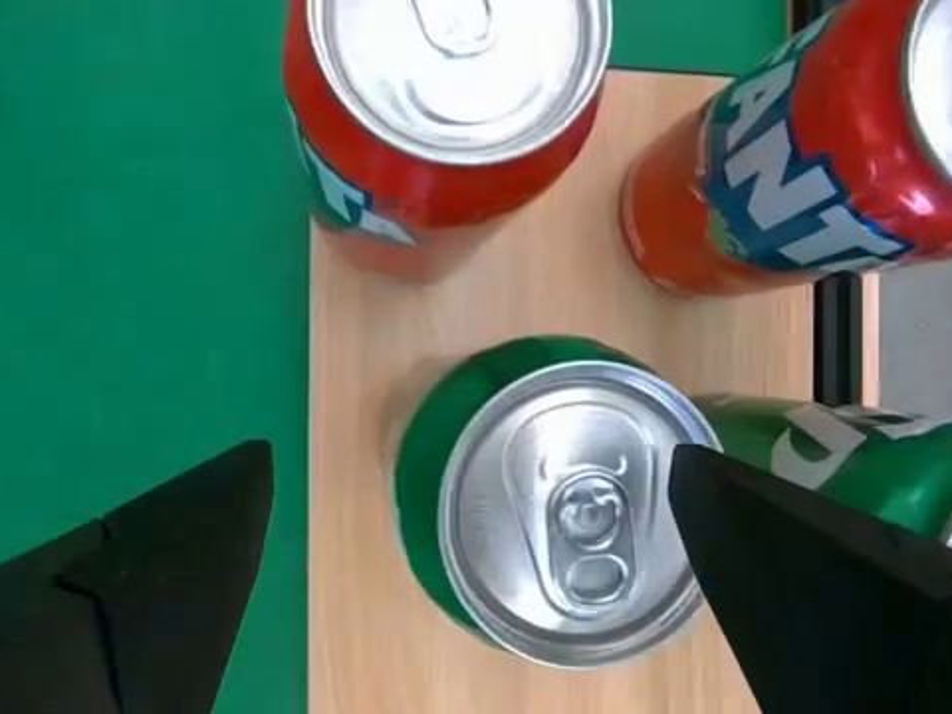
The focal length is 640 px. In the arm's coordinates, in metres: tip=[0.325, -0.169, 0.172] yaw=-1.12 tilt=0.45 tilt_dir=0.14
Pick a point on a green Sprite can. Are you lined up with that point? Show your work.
Green Sprite can: pixel (943, 475)
Spot straight below the gripper: (397, 437)
Offset right in the image: about 0.098 m
Offset up in the image: about -0.003 m
Image right, in the arm's axes = (cos(yaw), sin(yaw)) = (cos(-1.12), sin(-1.12)) = (0.436, -0.900)
Image up, in the arm's axes = (-sin(yaw), cos(yaw)) = (0.900, 0.436)
Move = offset right * image right + offset up * image up = 0.098 * (0.436, -0.900) + (-0.003) * (0.900, 0.436) = (0.040, -0.090) m
New position = tip + move = (0.325, -0.169) + (0.040, -0.090) = (0.365, -0.259) m
Distance to move = sqrt(0.040^2 + (-0.090)^2) = 0.098 m
Lined up (within 0.02 m)? 0.098 >= 0.02, so no
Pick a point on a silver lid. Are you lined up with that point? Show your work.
Silver lid: pixel (461, 76)
Spot straight below the gripper: (397, 437)
Offset right in the image: about -0.003 m
Offset up in the image: about 0.069 m
Image right, in the arm's axes = (cos(yaw), sin(yaw)) = (cos(-1.12), sin(-1.12)) = (0.436, -0.900)
Image up, in the arm's axes = (-sin(yaw), cos(yaw)) = (0.900, 0.436)
Move = offset right * image right + offset up * image up = -0.003 * (0.436, -0.900) + 0.069 * (0.900, 0.436) = (0.061, 0.033) m
New position = tip + move = (0.325, -0.169) + (0.061, 0.033) = (0.386, -0.136) m
Distance to move = sqrt(0.061^2 + 0.033^2) = 0.069 m
Lined up (within 0.02 m)? 0.069 >= 0.02, so no
